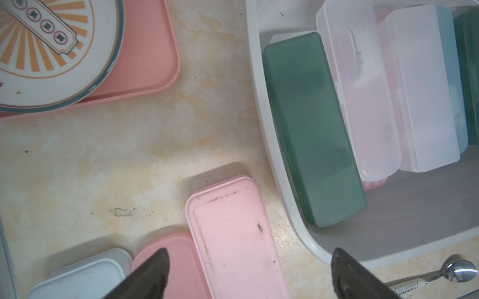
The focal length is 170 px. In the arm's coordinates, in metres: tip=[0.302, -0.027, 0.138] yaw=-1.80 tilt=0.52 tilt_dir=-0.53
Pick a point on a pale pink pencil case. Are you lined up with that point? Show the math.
Pale pink pencil case: at (233, 232)
Spot straight below the gripper: (230, 206)
Error right in the picture ≈ 0.003 m
Error up in the picture ≈ -0.028 m
Picture right, in the arm's axes = (cos(yaw), sin(yaw)) = (cos(-1.80), sin(-1.80)) = (-0.227, -0.974)
Picture up, in the arm's axes = (-sin(yaw), cos(yaw)) = (0.974, -0.227)
Move = error right × picture right + error up × picture up = 0.003 × (-0.227, -0.974) + (-0.028) × (0.974, -0.227) = (-0.028, 0.003) m
Target = tip + move = (0.302, -0.027) + (-0.028, 0.003) = (0.274, -0.024) m
Distance to move = √((-0.028)² + 0.003²) = 0.028 m
Lined up (within 0.02 m)? 0.028 ≥ 0.02, so no
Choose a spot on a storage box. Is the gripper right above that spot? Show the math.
Storage box: at (414, 207)
Spot straight below the gripper: (230, 206)
Error right in the picture ≈ 0.245 m
Error up in the picture ≈ -0.008 m
Picture right, in the arm's axes = (cos(yaw), sin(yaw)) = (cos(-1.80), sin(-1.80)) = (-0.227, -0.974)
Picture up, in the arm's axes = (-sin(yaw), cos(yaw)) = (0.974, -0.227)
Move = error right × picture right + error up × picture up = 0.245 × (-0.227, -0.974) + (-0.008) × (0.974, -0.227) = (-0.063, -0.237) m
Target = tip + move = (0.302, -0.027) + (-0.063, -0.237) = (0.239, -0.264) m
Distance to move = √((-0.063)² + (-0.237)²) = 0.245 m
Lined up (within 0.02 m)? 0.245 ≥ 0.02, so no
